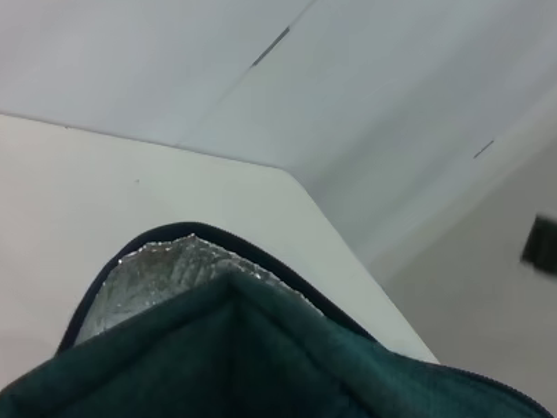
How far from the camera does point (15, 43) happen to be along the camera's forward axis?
520 mm

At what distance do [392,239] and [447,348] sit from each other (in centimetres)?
37.7

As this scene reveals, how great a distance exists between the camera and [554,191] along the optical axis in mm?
1696

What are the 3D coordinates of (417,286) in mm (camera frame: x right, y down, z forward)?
(298, 166, 1798)

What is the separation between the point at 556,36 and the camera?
1.128 meters

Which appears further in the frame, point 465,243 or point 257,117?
point 465,243

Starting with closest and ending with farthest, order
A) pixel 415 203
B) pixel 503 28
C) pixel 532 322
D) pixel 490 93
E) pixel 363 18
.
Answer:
pixel 363 18, pixel 503 28, pixel 490 93, pixel 415 203, pixel 532 322

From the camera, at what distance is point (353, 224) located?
130.4 cm

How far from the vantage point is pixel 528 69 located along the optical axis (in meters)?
1.179

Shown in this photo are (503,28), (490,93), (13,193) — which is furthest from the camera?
(490,93)

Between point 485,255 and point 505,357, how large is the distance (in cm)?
21.6

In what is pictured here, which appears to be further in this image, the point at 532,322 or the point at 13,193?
the point at 532,322

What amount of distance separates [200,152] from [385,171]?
443 millimetres

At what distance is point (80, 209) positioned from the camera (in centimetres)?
56.7

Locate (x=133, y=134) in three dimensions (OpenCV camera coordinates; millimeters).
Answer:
(-119, -61, 692)

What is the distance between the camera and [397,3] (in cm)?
76.8

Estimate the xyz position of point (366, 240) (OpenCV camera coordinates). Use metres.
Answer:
(0.150, 0.054, 1.431)

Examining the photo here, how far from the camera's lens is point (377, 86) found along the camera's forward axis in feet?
2.964

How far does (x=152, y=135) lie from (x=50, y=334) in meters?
0.290

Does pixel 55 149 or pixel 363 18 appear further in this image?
pixel 363 18

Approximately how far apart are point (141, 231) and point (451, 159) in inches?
32.29

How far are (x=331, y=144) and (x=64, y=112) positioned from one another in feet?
1.362

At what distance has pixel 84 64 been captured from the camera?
575mm
